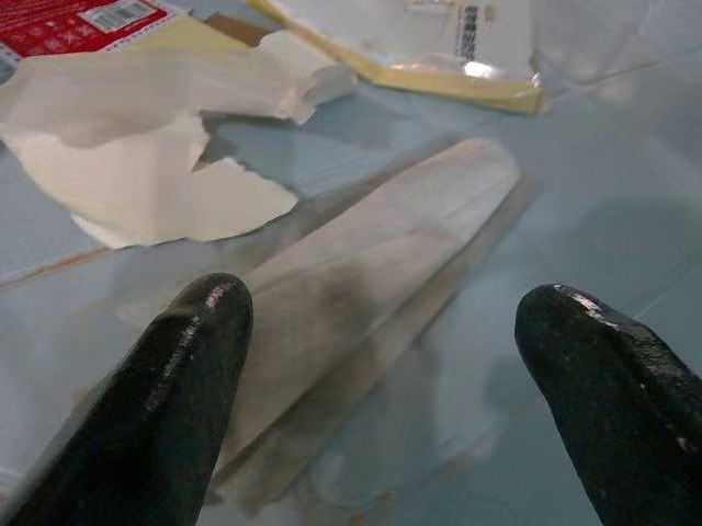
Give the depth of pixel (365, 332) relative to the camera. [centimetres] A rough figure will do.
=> 14 cm
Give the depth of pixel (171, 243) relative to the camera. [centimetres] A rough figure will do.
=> 15 cm
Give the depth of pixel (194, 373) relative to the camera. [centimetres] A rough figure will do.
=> 7 cm
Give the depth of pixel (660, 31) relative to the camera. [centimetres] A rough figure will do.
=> 32 cm
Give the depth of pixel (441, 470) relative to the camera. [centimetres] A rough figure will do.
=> 12 cm
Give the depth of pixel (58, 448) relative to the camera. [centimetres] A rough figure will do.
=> 6 cm
